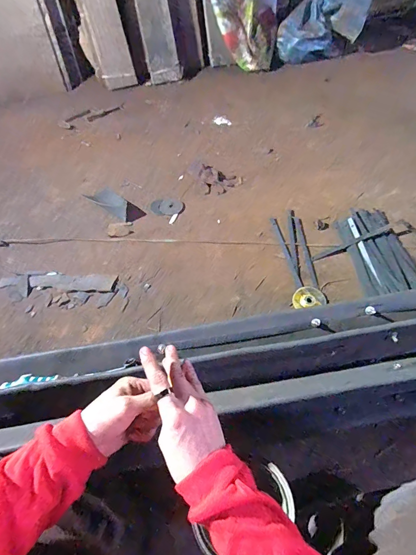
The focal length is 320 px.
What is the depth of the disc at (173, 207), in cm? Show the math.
Endpoints: (159, 207), (184, 207)
Physical size ≈ 9.3 cm
Size in the image = 184 - 159 = 25 px
Depth = focal length · physical size / size in the image = 320 · 9.3 / 25 = 119.0 cm
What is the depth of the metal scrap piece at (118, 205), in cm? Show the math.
Endpoints: (83, 195), (145, 215)
Physical size ≈ 23.7 cm
Size in the image = √((145 - 83)² + (215 - 195)²) = 65 px
Depth = focal length · physical size / size in the image = 320 · 23.7 / 65 = 116.7 cm
